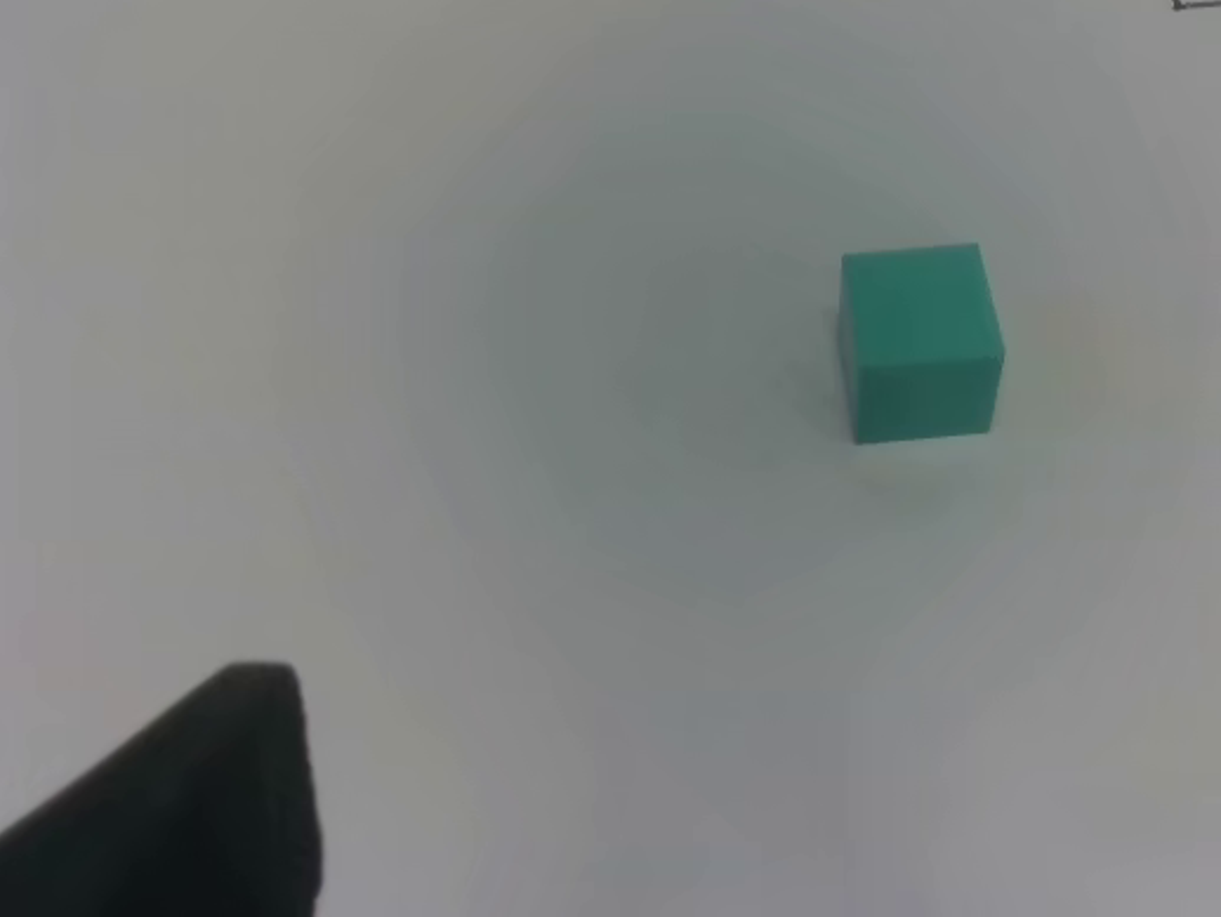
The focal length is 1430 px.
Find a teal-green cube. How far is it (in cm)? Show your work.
Position in the image: (920, 333)
Edge pixels: (912, 251), (929, 436)
Size in the image = sqrt((929 - 912)^2 + (436 - 251)^2) = 186 px
Physical size ≈ 5.5 cm
Distance from the camera = focal length * physical size / size in the image = 1430 * 5.5 / 186 = 42.3 cm
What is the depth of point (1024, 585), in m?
0.397
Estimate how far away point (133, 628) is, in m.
0.395
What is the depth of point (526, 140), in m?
0.498
